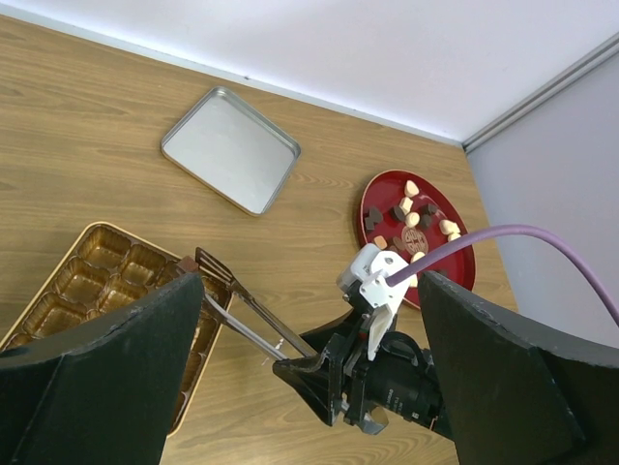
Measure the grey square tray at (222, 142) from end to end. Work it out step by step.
Real size ≈ 18.8 cm
Edge pixels: (186, 115), (284, 183)
Size in the image = √((284 - 186)² + (183 - 115)²) = 119 px
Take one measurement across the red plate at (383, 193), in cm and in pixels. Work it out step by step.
Real size ≈ 17.2 cm
Edge pixels: (381, 173), (420, 250)
Size in the image = √((420 - 381)² + (250 - 173)²) = 86 px
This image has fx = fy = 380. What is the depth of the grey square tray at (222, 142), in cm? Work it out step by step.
Distance = focal length · real size / size in the image = 380 · 18.8 / 119 = 60.0 cm
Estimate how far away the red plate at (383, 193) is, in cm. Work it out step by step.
Distance = focal length · real size / size in the image = 380 · 17.2 / 86 = 76.0 cm
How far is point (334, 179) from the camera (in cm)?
70.7
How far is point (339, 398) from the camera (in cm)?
32.1
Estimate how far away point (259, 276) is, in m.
0.55
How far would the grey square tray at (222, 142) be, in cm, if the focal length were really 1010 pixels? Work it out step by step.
Distance = focal length · real size / size in the image = 1010 · 18.8 / 119 = 159.6 cm
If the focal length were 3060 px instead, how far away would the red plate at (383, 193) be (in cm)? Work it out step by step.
Distance = focal length · real size / size in the image = 3060 · 17.2 / 86 = 612.0 cm
